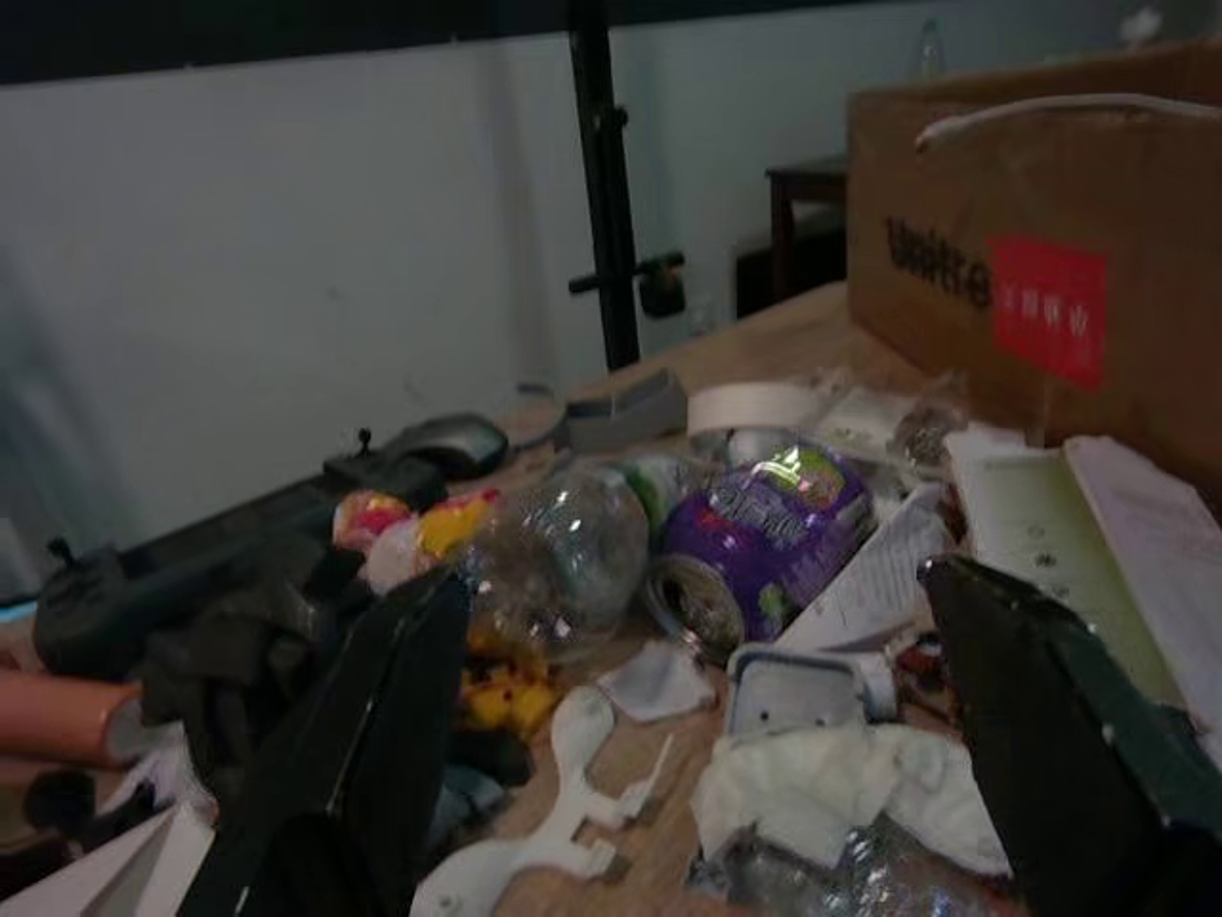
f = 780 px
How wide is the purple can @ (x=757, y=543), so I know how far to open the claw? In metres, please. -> roughly 0.061 metres
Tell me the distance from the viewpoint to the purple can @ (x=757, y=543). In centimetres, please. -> roughly 30.8 centimetres
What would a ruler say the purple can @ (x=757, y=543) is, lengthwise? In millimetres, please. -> roughly 103 millimetres
